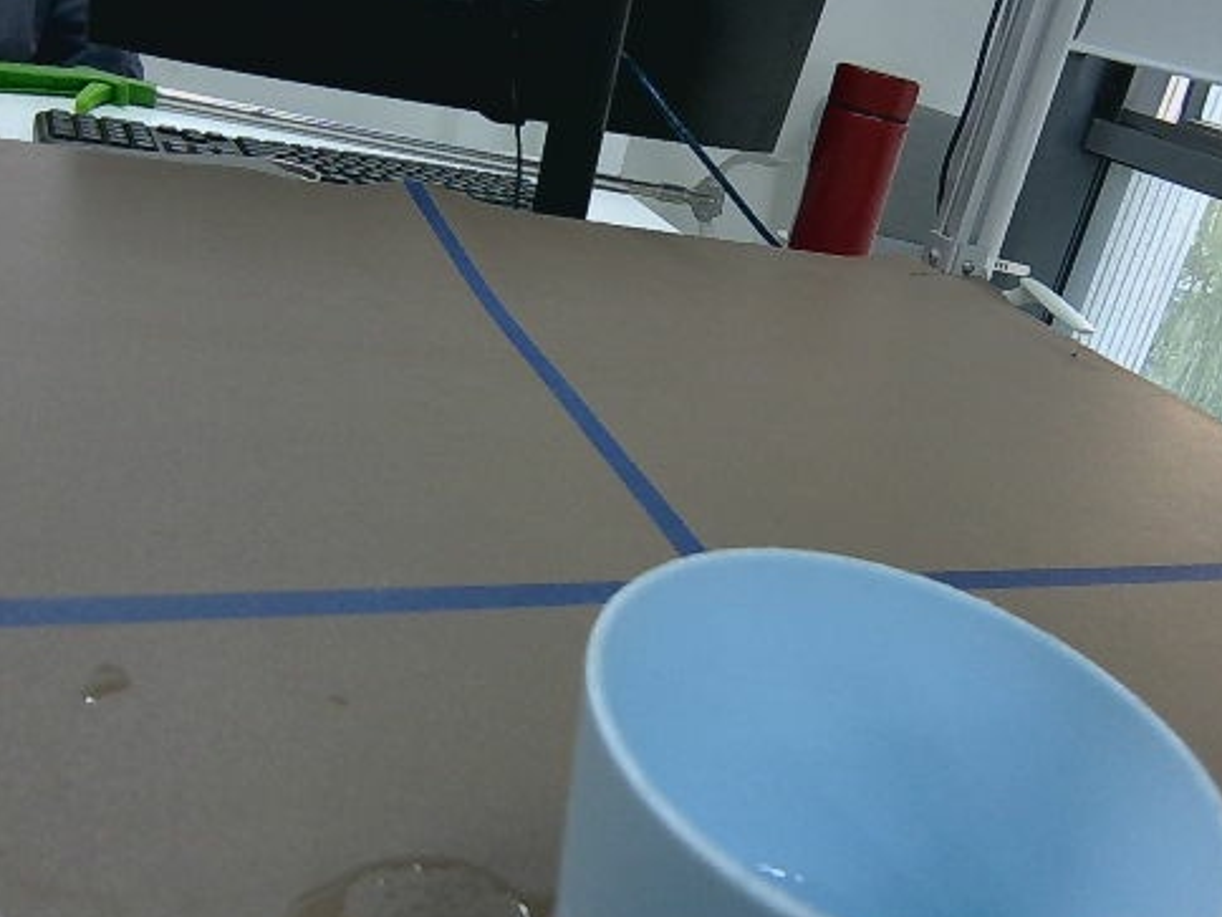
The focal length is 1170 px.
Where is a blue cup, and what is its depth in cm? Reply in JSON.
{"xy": [849, 779], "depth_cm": 17.3}
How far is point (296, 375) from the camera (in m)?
0.392
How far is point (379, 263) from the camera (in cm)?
52.8
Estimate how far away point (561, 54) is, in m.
0.737
